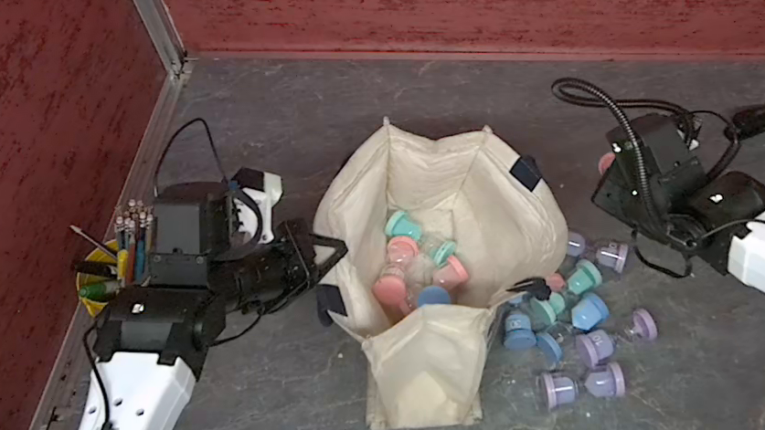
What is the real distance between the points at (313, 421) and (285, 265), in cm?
28.7
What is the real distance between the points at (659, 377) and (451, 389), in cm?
28.3
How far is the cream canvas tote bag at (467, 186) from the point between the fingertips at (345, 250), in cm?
25.5
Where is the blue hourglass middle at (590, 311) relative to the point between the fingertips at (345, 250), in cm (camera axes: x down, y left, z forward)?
11.0, -30.8, 13.5
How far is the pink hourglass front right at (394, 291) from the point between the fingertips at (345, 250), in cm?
14.2
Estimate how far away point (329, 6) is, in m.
1.176
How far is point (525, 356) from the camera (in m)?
0.883
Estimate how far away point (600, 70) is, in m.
1.223
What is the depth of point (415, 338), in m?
0.702
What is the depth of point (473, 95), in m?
1.181
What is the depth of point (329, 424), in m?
0.829
